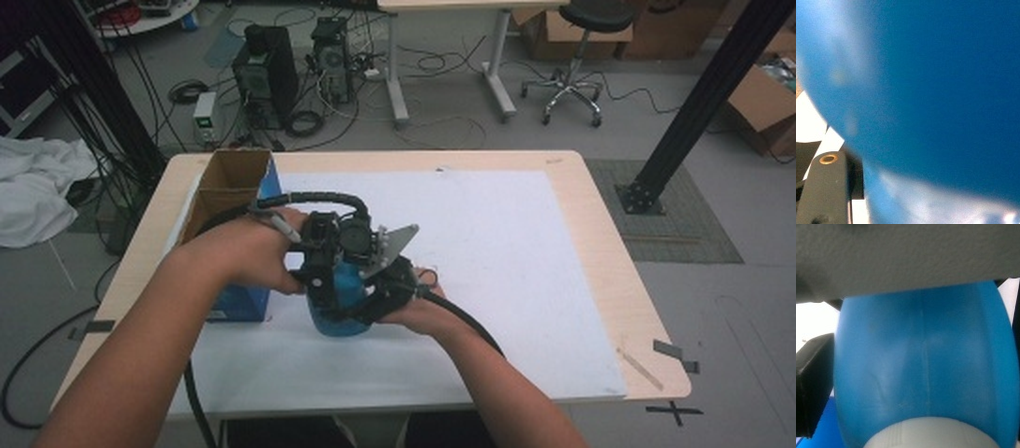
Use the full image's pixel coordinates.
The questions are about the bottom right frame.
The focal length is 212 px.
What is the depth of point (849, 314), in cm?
6.9
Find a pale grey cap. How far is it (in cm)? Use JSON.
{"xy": [930, 443], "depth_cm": 5.0}
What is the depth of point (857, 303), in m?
0.067
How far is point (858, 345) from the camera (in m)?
0.064
